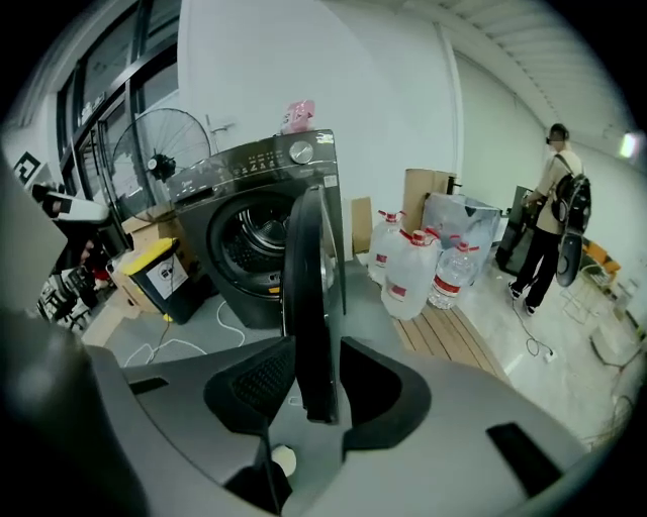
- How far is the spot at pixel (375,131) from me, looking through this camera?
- 91.6 cm.
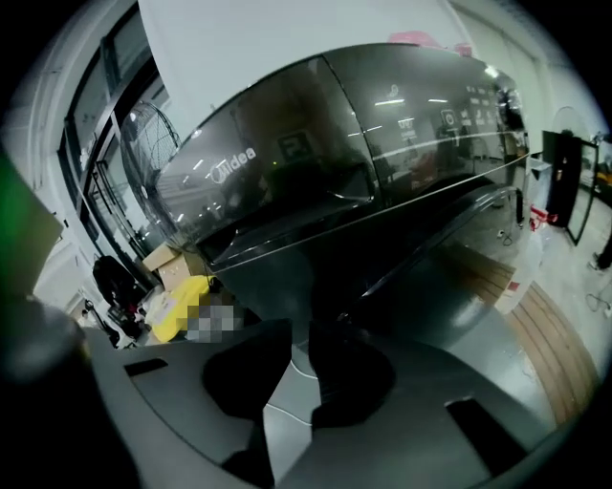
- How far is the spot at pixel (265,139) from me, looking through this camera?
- 9.4 cm.
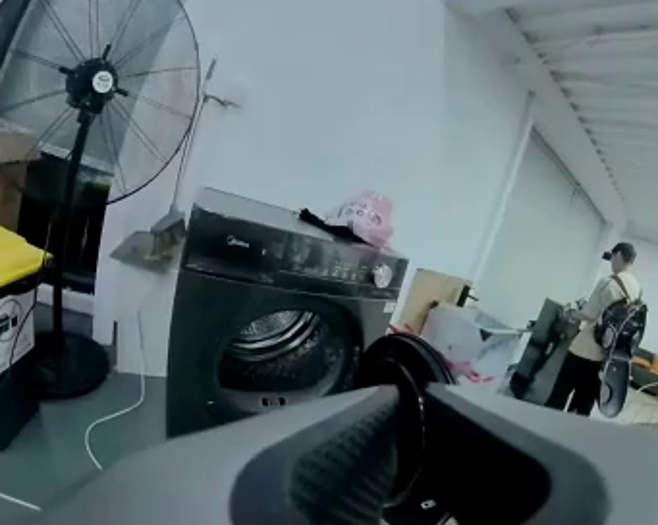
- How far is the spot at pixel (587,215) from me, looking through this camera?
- 318.9 cm.
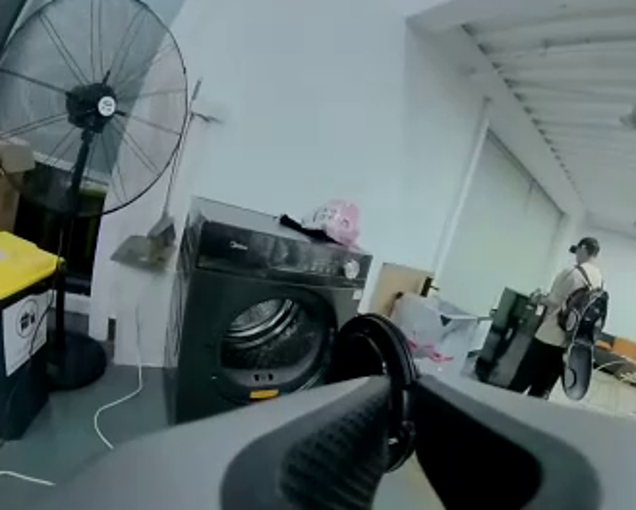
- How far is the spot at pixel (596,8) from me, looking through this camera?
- 84.1 cm.
